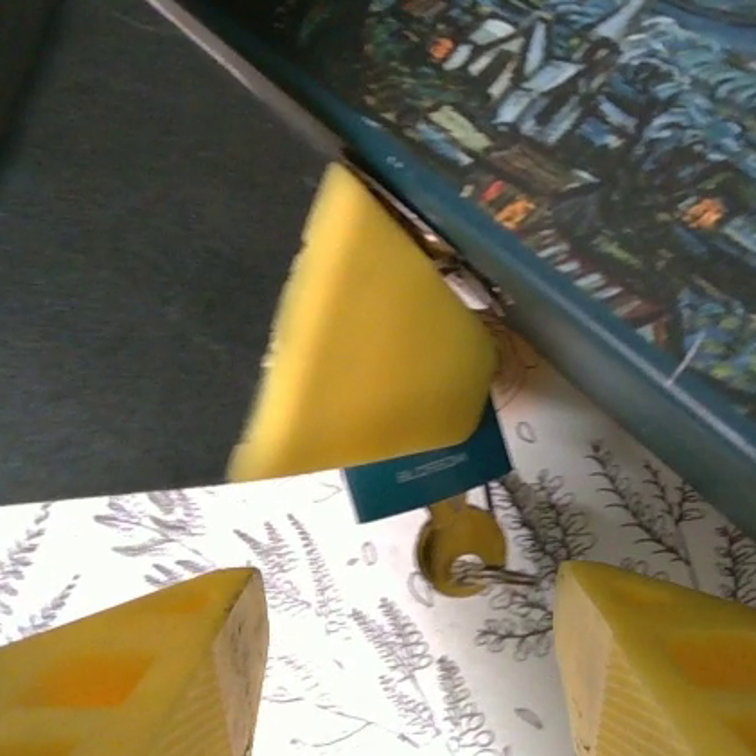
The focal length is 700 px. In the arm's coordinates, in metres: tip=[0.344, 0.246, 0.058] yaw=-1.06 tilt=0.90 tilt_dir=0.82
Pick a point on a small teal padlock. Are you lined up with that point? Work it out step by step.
Small teal padlock: pixel (424, 471)
Where the gripper would land if it went straight down: (494, 603)
Error right in the picture ≈ 0.003 m
Error up in the picture ≈ 0.017 m
Picture right, in the arm's axes = (cos(yaw), sin(yaw)) = (cos(-1.06), sin(-1.06)) = (0.489, -0.872)
Picture up, in the arm's axes = (-sin(yaw), cos(yaw)) = (0.872, 0.489)
Move = error right × picture right + error up × picture up = 0.003 × (0.489, -0.872) + 0.017 × (0.872, 0.489) = (0.016, 0.006) m
Target = tip + move = (0.344, 0.246) + (0.016, 0.006) = (0.360, 0.252) m
Length of the move = √(0.016² + 0.006²) = 0.017 m
Lined up (within 0.02 m)? 0.017 < 0.02, so yes
